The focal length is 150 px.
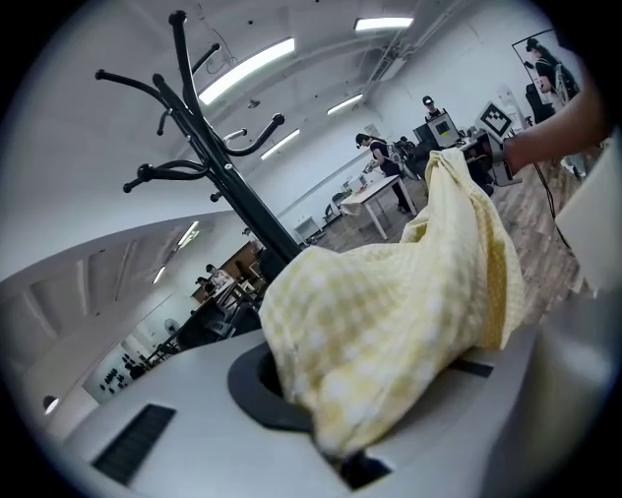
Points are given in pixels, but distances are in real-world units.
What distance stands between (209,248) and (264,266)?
4.04 metres

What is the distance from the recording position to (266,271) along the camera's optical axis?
2242 millimetres

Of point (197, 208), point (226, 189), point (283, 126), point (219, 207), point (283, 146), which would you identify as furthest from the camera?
point (283, 146)

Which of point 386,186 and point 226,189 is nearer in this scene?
point 226,189

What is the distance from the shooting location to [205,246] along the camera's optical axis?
4.83 metres

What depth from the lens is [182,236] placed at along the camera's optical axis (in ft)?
12.29

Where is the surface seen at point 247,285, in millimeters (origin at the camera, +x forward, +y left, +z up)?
(2811, 1281, -746)

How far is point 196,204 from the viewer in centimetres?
204.0

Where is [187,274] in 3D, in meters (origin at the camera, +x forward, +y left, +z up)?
(4.820, 4.877, -0.989)

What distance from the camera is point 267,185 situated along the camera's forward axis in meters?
4.70

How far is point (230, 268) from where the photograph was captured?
16.558ft

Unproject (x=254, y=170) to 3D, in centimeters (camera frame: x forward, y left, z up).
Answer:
(449.6, 190.9, 265.1)

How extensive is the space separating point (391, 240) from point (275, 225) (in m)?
2.32

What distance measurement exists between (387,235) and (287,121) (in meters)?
3.88

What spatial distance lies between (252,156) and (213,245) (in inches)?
131.79

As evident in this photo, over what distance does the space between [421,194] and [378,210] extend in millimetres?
1117

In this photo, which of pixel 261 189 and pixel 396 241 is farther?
pixel 261 189

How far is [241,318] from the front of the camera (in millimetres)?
703

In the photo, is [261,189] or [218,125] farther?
[261,189]

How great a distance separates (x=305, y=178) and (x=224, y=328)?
502.2 centimetres

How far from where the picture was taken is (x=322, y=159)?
4599 mm

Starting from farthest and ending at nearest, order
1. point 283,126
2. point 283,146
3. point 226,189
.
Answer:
1. point 283,146
2. point 283,126
3. point 226,189

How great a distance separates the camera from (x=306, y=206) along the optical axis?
16.606 ft
